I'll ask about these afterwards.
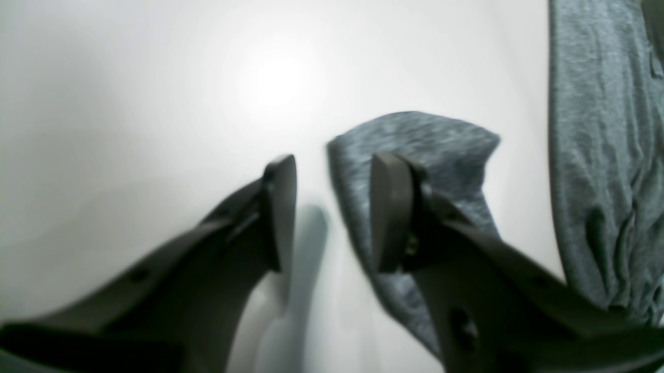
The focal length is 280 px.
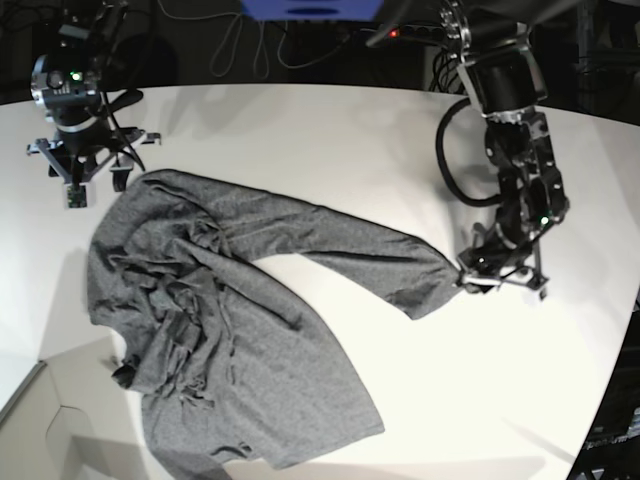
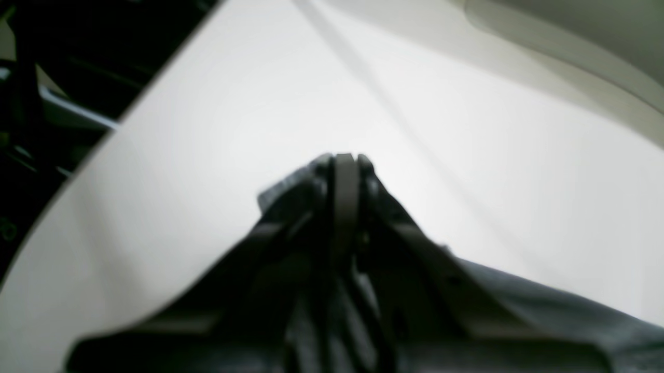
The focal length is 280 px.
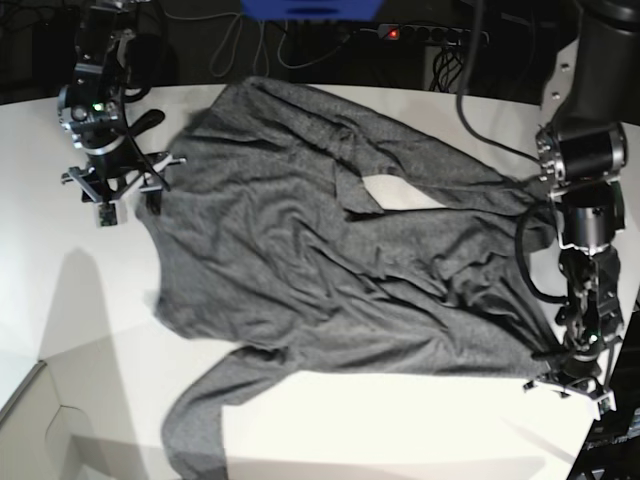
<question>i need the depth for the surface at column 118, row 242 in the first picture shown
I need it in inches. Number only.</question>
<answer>4</answer>
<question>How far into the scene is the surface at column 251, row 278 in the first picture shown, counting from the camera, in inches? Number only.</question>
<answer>4</answer>
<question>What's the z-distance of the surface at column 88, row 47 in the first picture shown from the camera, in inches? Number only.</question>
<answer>4</answer>
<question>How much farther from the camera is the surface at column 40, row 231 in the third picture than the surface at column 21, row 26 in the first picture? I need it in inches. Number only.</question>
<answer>5</answer>
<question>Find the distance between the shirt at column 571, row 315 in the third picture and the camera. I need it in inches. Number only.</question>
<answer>9</answer>
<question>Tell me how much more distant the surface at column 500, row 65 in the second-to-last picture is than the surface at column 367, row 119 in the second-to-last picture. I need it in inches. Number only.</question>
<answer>2</answer>
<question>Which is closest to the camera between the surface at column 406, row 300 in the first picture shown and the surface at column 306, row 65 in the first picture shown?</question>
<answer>surface at column 306, row 65 in the first picture shown</answer>
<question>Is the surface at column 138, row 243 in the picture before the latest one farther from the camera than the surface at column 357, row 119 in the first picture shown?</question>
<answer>Yes.</answer>
